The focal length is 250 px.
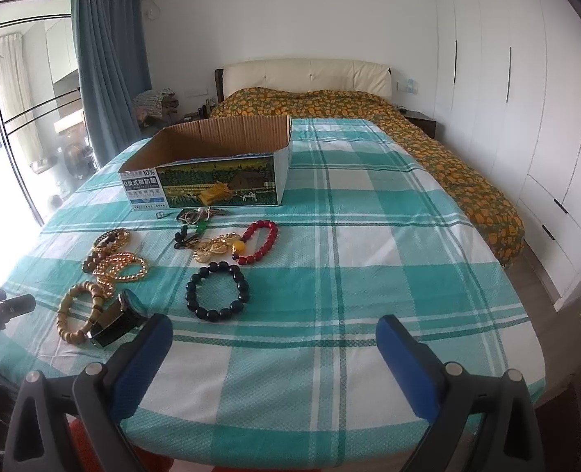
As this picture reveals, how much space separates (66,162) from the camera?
1.815 meters

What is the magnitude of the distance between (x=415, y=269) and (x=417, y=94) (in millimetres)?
2861

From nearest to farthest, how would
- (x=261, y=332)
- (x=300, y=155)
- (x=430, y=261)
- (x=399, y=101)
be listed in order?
1. (x=261, y=332)
2. (x=430, y=261)
3. (x=300, y=155)
4. (x=399, y=101)

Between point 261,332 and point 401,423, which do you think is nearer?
point 401,423

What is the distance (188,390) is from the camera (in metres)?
0.170

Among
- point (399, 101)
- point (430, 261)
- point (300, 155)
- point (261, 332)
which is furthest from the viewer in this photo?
point (399, 101)

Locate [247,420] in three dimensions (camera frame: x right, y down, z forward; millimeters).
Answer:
(-31, 142, 154)

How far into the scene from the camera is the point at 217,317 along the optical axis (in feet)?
0.740

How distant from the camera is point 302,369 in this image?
0.621ft

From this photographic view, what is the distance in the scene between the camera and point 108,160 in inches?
60.70

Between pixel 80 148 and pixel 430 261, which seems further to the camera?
pixel 80 148

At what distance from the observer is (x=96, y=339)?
178mm

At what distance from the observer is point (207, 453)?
0.130 metres

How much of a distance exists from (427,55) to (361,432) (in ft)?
10.285

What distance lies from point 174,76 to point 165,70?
0.141 meters

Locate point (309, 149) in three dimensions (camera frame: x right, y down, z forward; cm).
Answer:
(4.6, -20.0, 56.2)

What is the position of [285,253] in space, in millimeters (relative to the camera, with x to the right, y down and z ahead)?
(-6, 21, 300)

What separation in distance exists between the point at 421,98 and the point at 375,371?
9.905 ft

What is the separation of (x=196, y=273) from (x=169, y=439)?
0.179 m

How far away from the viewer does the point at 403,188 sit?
412 millimetres

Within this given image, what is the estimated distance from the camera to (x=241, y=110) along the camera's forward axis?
1.960m

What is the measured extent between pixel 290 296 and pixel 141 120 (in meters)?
2.390

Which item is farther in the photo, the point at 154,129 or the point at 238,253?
the point at 154,129
